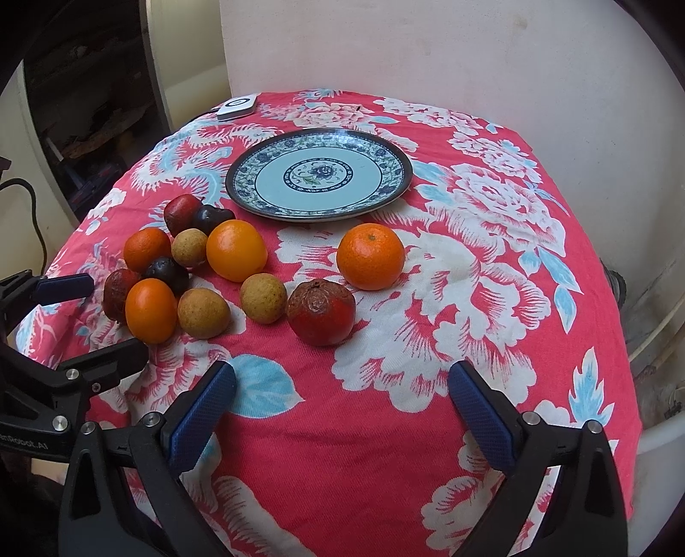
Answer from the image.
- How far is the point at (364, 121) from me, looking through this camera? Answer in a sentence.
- The distance between the lens and the point at (364, 121) is 29.0 cm.
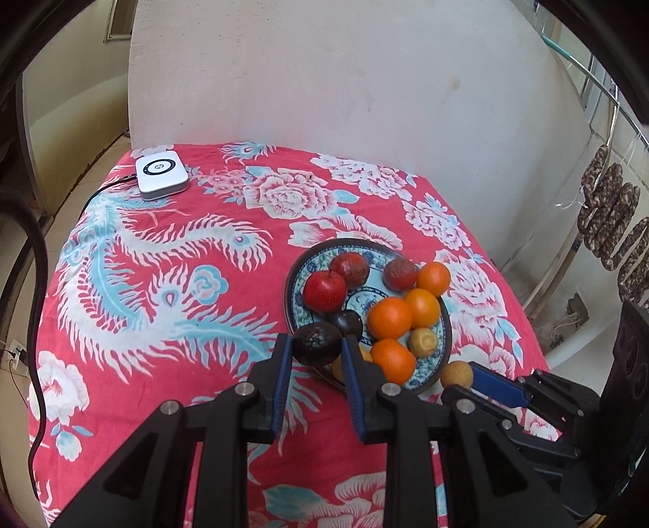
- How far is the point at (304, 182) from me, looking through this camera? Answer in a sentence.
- The distance between the lens and the point at (304, 182) is 30.8 cm.
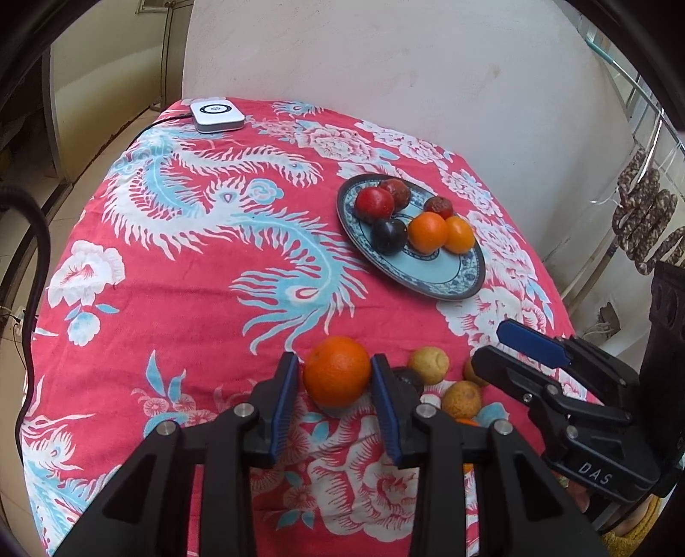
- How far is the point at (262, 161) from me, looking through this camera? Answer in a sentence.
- The distance between the lens and the point at (262, 161) is 22.6 cm.
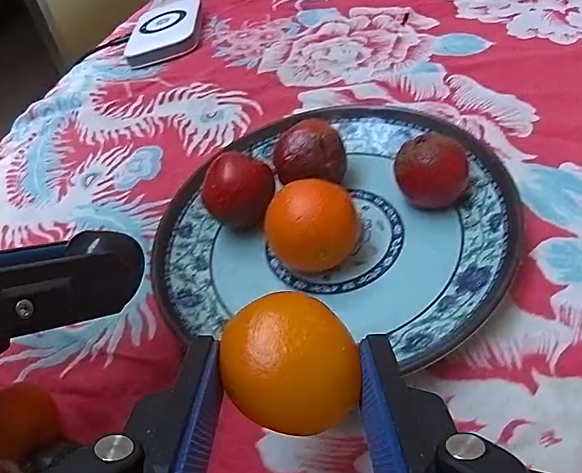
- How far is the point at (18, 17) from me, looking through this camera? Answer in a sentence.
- The distance between the lens and the point at (18, 17) is 248.4 cm.
